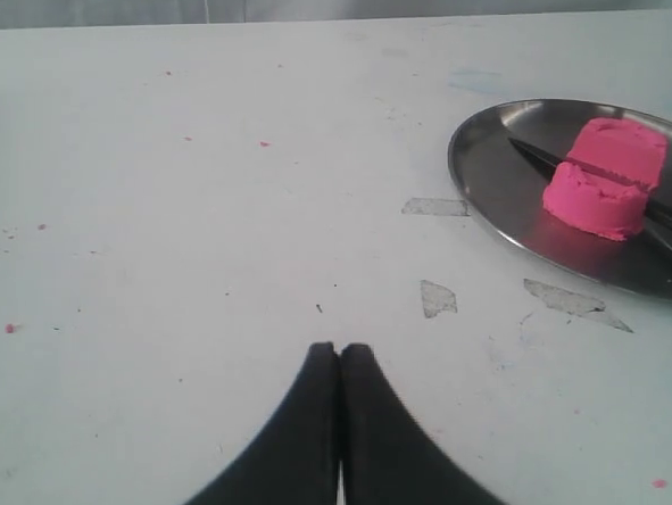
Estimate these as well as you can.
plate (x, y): [488, 175]
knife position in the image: [536, 155]
